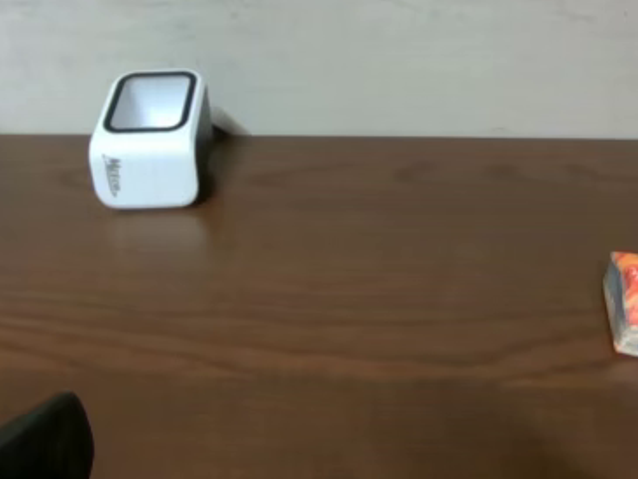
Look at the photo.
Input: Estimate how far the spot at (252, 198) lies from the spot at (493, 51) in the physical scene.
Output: About 27.9 centimeters apart.
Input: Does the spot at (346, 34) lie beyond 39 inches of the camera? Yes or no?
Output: no
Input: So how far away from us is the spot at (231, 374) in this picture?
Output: About 33.2 centimeters from the camera.
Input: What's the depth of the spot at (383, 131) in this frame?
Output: Depth: 61.0 centimeters.
